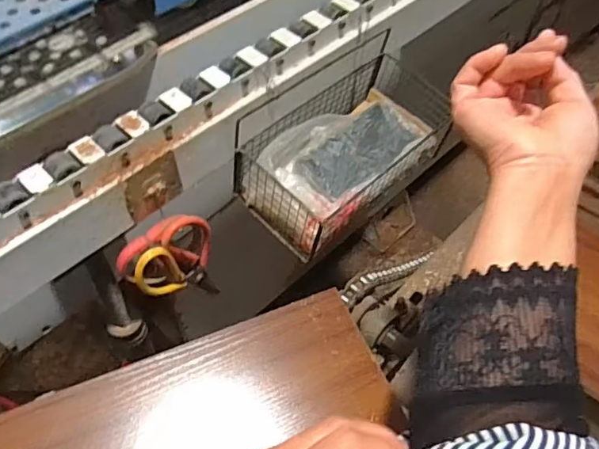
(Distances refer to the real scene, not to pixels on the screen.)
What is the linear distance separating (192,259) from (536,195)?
1.329 ft

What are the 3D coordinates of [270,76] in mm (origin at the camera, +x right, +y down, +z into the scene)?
(-31, -158, 576)

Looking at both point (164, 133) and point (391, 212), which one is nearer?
point (164, 133)

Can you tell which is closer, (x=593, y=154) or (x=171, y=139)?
(x=593, y=154)

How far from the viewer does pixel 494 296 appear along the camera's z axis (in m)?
0.287

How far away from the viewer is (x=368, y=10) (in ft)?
2.126

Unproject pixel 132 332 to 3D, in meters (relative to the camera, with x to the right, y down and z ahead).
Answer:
(-0.218, 0.142, 0.671)

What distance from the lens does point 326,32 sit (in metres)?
0.612

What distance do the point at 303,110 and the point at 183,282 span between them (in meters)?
0.253

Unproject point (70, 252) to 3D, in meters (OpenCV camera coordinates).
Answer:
(-0.220, 0.028, 0.499)

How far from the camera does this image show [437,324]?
0.304 m

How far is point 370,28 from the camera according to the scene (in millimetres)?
661

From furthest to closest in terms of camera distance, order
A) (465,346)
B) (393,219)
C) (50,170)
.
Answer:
(393,219), (50,170), (465,346)

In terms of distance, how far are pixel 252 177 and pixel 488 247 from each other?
34.8 centimetres

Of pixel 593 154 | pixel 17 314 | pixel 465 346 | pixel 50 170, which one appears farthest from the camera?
pixel 17 314

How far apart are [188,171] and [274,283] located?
0.710m

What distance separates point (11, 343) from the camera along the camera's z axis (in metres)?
0.654

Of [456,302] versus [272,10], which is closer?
[456,302]

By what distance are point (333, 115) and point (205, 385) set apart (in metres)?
0.408

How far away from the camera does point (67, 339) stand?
1.325 meters

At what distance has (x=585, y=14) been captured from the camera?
1836mm

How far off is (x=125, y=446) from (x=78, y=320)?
40.65 inches

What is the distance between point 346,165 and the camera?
0.670m
